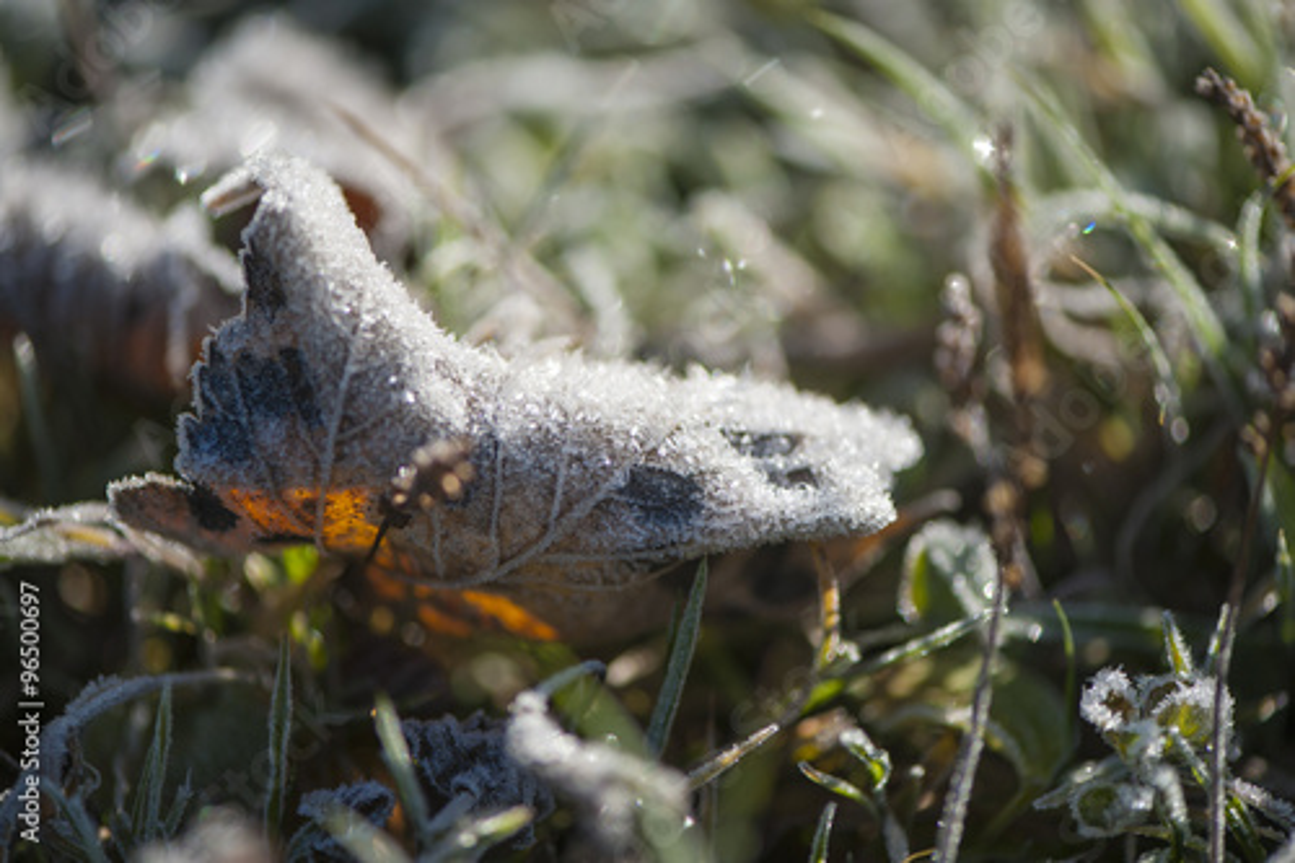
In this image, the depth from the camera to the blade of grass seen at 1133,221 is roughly 18 cm.
